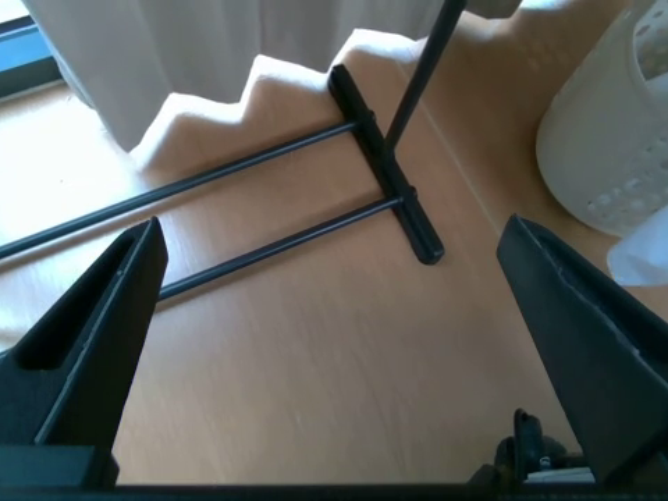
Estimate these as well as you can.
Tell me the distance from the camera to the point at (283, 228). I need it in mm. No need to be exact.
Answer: 776 mm
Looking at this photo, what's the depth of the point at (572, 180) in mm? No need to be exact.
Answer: 785 mm
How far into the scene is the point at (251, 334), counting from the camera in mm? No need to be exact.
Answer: 714 mm
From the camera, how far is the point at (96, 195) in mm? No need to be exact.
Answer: 747 mm
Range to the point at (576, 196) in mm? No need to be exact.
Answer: 797 mm
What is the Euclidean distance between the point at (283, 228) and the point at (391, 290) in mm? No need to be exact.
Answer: 210 mm
